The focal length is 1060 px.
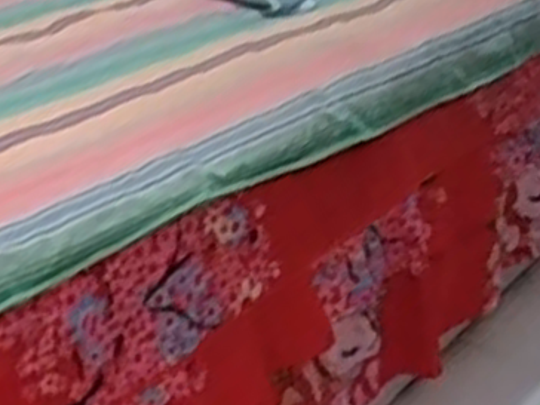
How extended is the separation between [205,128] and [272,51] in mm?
251

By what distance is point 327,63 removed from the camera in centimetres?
123.0

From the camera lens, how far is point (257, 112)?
106.3 centimetres

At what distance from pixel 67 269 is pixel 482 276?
73.9 centimetres

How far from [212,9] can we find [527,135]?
1.571 ft

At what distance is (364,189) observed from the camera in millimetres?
1284

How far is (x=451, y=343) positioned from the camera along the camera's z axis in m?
1.392

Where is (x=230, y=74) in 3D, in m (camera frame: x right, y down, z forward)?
(-0.041, -0.137, 1.156)

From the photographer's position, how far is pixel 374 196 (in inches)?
50.95

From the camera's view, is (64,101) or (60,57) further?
(60,57)

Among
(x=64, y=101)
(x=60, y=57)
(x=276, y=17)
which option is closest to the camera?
(x=64, y=101)

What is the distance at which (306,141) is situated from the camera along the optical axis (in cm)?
110.9

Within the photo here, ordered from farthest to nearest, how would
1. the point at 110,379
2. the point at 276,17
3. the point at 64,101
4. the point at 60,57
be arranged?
the point at 276,17, the point at 60,57, the point at 64,101, the point at 110,379

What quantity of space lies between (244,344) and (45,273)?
0.272m

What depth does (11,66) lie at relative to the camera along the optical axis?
120.3 cm

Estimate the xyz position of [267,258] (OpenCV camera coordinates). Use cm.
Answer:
(-0.2, 5.6, 105.1)

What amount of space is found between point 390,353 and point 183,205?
1.577 feet

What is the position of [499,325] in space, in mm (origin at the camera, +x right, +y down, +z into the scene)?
(330, 178, 1510)

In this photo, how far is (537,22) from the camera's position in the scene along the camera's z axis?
1472mm

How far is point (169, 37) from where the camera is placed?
131.0cm

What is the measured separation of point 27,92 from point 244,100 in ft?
0.763

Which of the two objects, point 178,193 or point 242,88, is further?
point 242,88

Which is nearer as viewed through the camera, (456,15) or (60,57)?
(60,57)
